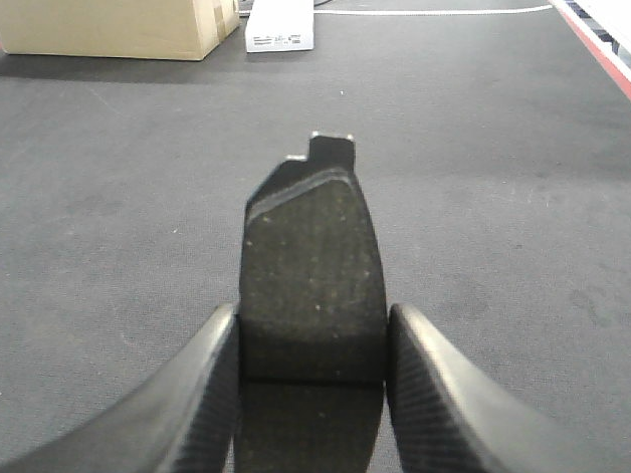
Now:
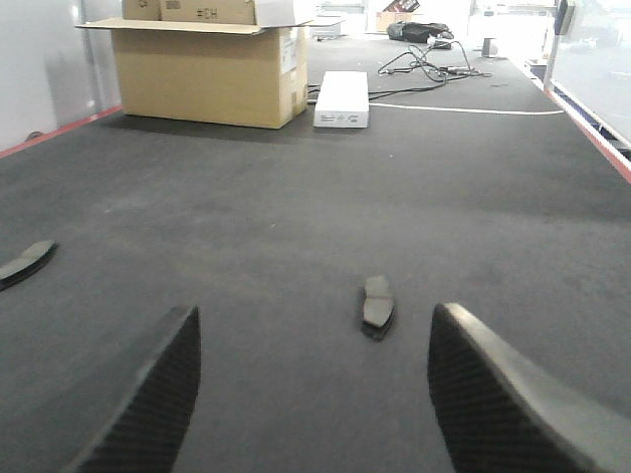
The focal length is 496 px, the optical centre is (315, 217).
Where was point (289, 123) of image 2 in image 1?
[216, 49]
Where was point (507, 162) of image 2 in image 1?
[488, 90]
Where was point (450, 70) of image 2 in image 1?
out of view
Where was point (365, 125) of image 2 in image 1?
[310, 45]
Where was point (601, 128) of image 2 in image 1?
[599, 28]
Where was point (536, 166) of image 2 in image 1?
[523, 94]
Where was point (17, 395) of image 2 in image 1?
out of view
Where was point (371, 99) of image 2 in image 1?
[318, 5]
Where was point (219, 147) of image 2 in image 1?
[120, 96]
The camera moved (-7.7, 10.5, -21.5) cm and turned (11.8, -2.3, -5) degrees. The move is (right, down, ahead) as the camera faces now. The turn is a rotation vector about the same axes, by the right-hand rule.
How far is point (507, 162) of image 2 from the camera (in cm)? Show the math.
In image 1: (488, 90)
Lens distortion: small
Without the rotation = (488, 90) rotated by (-11.8, 2.3, 5) degrees = (511, 210)
Shift in y = 210 - 162 = 48 px
Pixels from centre = 210 - 217 = -7 px
Depth = (focal length * move down - pixels from centre * move ahead) / shift = (496 * 10.5 - (-7) * (-21.5)) / 48 = (5208 - 150.5) / 48 = 5057.5 / 48 = 105.4 cm
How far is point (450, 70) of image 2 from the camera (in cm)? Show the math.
In image 1: out of view, so can't triangulate
Depth ≈ 206.3 cm
